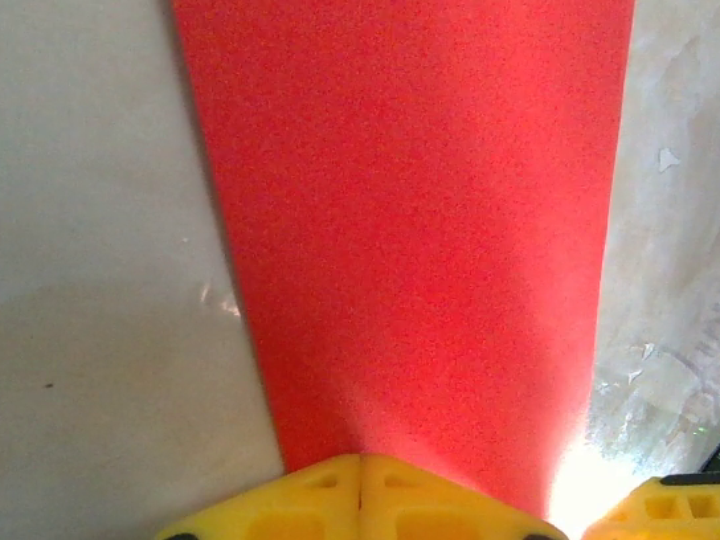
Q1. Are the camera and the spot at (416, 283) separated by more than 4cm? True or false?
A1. true

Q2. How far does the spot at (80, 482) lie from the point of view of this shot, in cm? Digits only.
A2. 5.9

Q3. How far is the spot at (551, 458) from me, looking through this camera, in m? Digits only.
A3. 0.150

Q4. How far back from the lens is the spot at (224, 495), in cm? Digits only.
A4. 7.4

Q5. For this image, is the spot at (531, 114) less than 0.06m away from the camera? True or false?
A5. false

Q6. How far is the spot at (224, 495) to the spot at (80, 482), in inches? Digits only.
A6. 0.8

